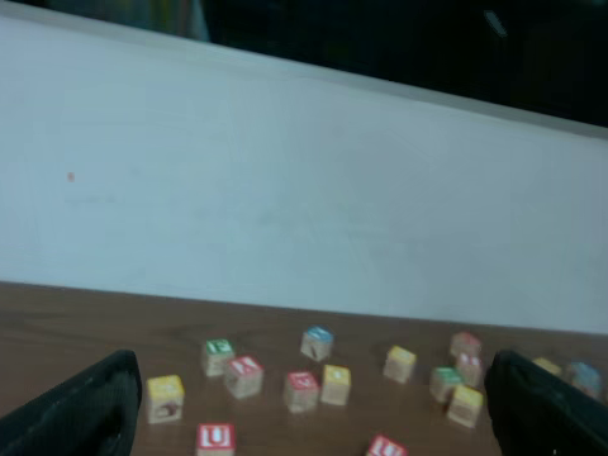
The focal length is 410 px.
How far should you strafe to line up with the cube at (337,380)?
Right: 3 cm.
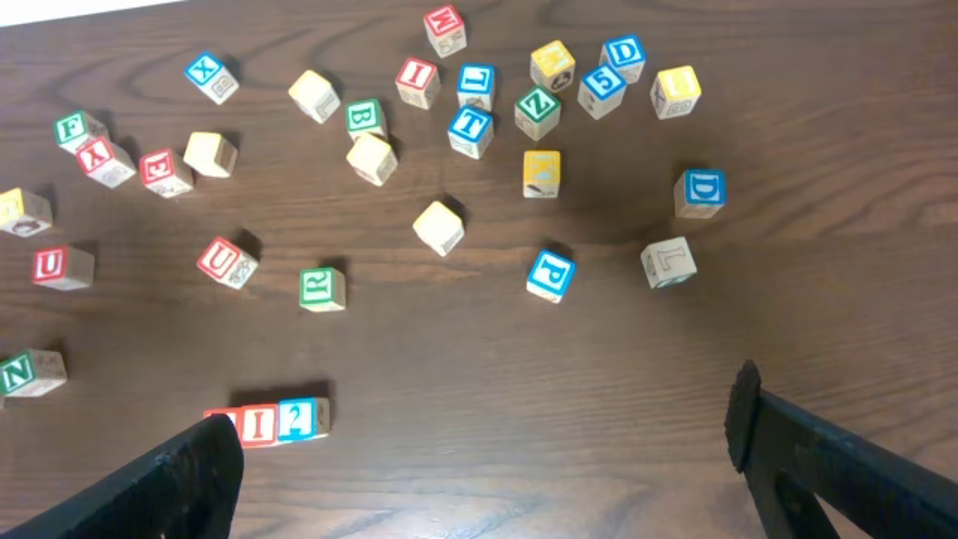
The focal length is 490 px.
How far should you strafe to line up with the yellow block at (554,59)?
Right: 7 cm.
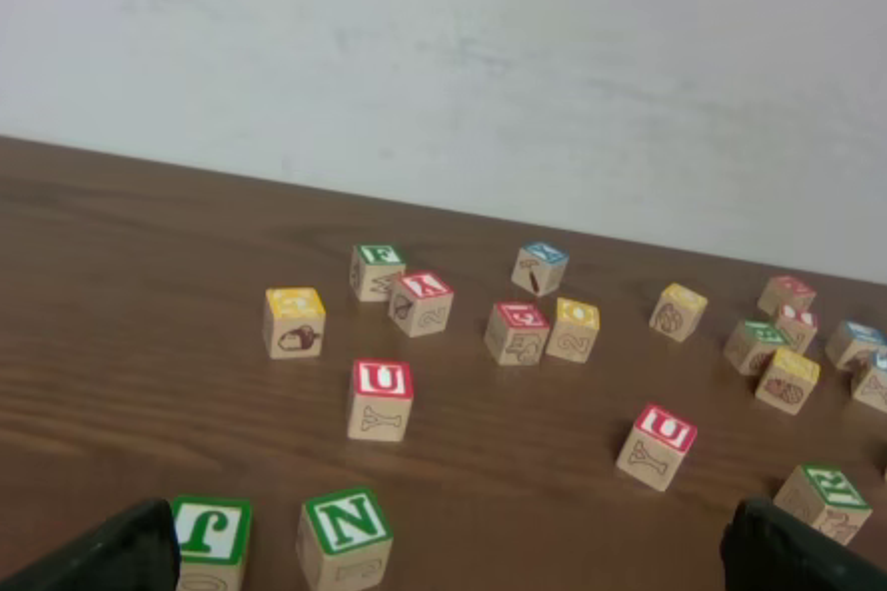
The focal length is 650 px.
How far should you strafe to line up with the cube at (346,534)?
Left: 4 cm.
